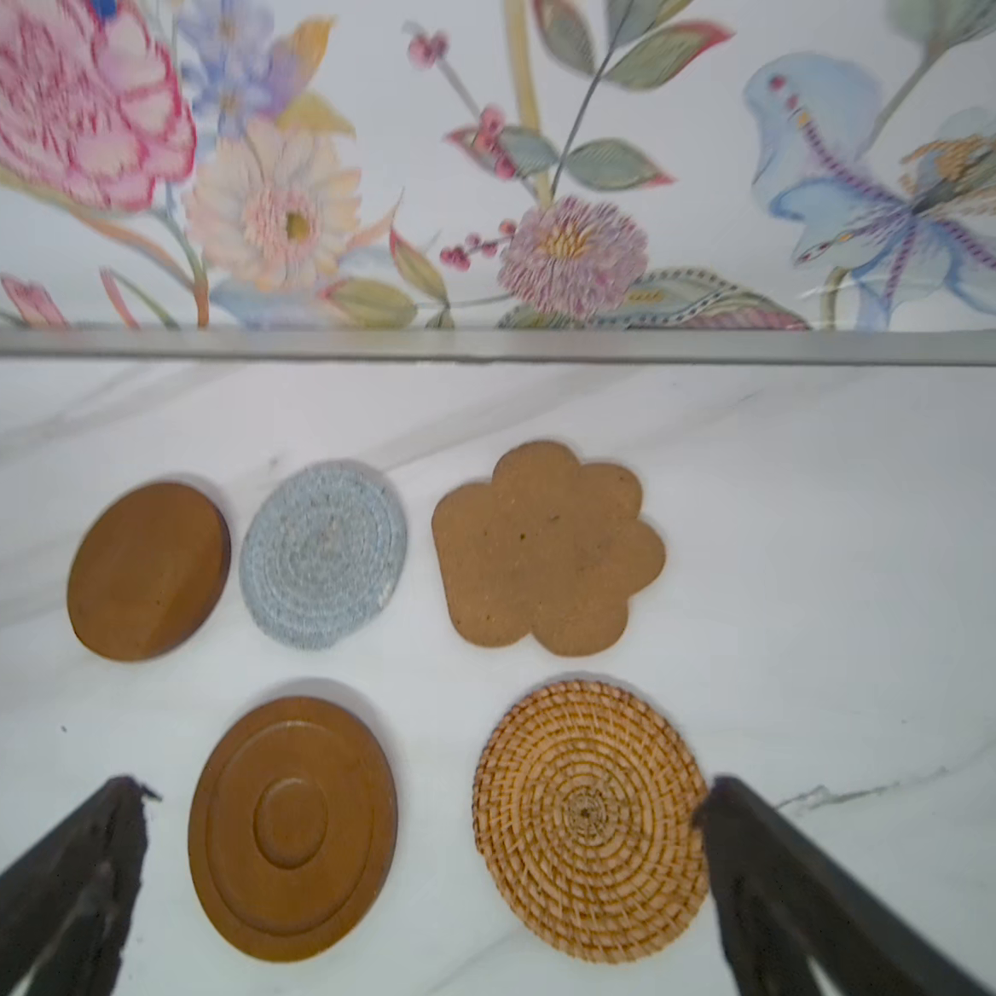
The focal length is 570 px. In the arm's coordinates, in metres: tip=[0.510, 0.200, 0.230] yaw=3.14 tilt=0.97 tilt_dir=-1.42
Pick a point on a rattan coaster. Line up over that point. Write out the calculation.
Rattan coaster: pixel (587, 786)
Spot straight below the gripper: (517, 820)
Offset right in the picture ≈ 0.034 m
Offset up in the picture ≈ 0.013 m
Picture right, in the arm's axes = (cos(yaw), sin(yaw)) = (cos(3.14), sin(3.14)) = (-1.000, 0.002)
Picture up, in the arm's axes = (-sin(yaw), cos(yaw)) = (-0.002, -1.000)
Move = offset right × picture right + offset up × picture up = 0.034 × (-1.000, 0.002) + 0.013 × (-0.002, -1.000) = (-0.034, -0.013) m
Goal = tip + move = (0.510, 0.200) + (-0.034, -0.013) = (0.476, 0.187) m
Length of the move = √((-0.034)² + (-0.013)²) = 0.036 m
Lined up before moving (within 0.02 m)? 0.036 ≥ 0.02, so no
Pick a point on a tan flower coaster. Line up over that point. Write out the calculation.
Tan flower coaster: pixel (548, 552)
Spot straight below the gripper: (517, 820)
Offset right in the picture ≈ 0.027 m
Offset up in the picture ≈ 0.121 m
Picture right, in the arm's axes = (cos(yaw), sin(yaw)) = (cos(3.14), sin(3.14)) = (-1.000, 0.002)
Picture up, in the arm's axes = (-sin(yaw), cos(yaw)) = (-0.002, -1.000)
Move = offset right × picture right + offset up × picture up = 0.027 × (-1.000, 0.002) + 0.121 × (-0.002, -1.000) = (-0.027, -0.121) m
Goal = tip + move = (0.510, 0.200) + (-0.027, -0.121) = (0.483, 0.079) m
Length of the move = √((-0.027)² + (-0.121)²) = 0.124 m
Lined up before moving (within 0.02 m)? 0.124 ≥ 0.02, so no
